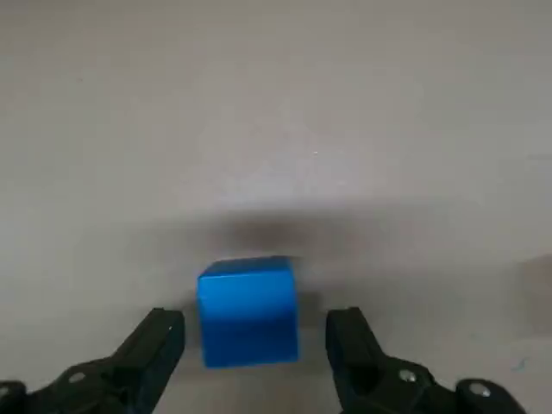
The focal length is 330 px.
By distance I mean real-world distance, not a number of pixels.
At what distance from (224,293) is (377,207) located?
0.369 ft

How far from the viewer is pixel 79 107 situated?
0.215m

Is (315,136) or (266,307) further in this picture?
(315,136)

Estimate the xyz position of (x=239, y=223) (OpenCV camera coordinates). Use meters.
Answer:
(-0.025, 0.009, 0.216)

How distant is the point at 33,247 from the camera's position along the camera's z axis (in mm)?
215

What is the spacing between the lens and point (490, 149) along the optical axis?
21.7cm

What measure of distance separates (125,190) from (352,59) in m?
0.170

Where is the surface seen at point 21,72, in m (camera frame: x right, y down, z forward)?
(-0.167, -0.090, 0.215)

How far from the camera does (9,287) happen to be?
0.215 m

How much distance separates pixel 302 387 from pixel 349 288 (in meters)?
0.072

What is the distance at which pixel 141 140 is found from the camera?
215mm

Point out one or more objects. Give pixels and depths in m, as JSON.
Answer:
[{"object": "blue block", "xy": [248, 311], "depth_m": 0.167}]

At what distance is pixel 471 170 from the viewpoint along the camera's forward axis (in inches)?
8.52

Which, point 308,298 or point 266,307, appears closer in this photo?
point 266,307

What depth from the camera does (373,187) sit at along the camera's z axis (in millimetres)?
216

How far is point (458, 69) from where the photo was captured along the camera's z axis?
0.216 m

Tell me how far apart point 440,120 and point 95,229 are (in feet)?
0.773
